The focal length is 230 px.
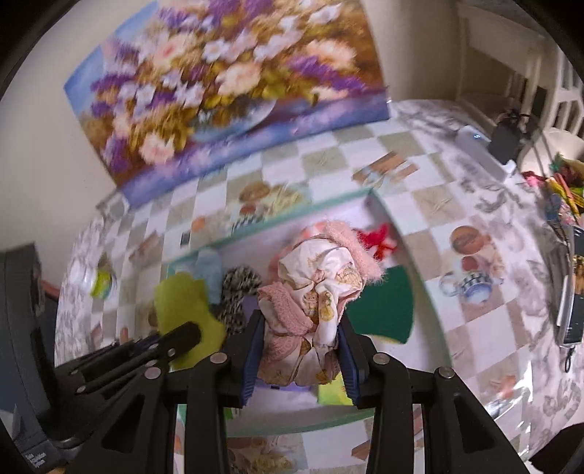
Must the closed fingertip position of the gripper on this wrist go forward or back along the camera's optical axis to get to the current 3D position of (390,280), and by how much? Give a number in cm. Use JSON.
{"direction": "forward", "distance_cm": 6.1}

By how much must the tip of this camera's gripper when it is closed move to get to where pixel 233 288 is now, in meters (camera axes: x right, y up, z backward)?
(-0.070, 0.002, -0.111)

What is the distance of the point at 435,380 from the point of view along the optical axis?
6.0 cm

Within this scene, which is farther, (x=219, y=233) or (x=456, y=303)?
(x=219, y=233)

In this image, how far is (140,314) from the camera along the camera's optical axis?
0.303 meters

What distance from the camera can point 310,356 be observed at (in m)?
0.103

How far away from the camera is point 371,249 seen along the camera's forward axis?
222 mm

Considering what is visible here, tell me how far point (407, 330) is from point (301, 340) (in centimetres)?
12.2

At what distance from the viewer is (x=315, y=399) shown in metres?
0.196

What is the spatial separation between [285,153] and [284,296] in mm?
316

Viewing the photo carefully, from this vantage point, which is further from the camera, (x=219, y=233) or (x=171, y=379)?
(x=219, y=233)

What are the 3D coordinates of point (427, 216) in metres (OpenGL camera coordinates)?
(0.168, 0.052, -0.249)

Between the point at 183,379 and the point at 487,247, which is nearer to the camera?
the point at 183,379

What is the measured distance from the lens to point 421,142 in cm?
29.8

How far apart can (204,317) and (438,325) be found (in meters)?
0.213

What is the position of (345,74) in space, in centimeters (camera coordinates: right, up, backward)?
(8.3, 30.8, -27.8)

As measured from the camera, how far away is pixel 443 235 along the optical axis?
0.233 meters

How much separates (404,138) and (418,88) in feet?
0.700

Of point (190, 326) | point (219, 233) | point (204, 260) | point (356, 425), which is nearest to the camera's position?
point (190, 326)

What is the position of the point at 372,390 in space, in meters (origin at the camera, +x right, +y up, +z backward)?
(0.027, -0.046, -0.064)

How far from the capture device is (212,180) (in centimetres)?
38.1

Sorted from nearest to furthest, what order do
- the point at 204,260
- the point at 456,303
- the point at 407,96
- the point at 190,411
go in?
the point at 190,411
the point at 456,303
the point at 204,260
the point at 407,96

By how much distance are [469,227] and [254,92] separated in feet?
1.262

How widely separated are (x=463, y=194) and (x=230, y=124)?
0.391 m

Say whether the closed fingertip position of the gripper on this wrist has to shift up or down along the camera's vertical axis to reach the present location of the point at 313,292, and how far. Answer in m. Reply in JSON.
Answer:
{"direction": "up", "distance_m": 0.019}

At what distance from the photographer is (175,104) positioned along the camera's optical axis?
0.286 m

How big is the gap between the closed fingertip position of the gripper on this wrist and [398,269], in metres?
0.119
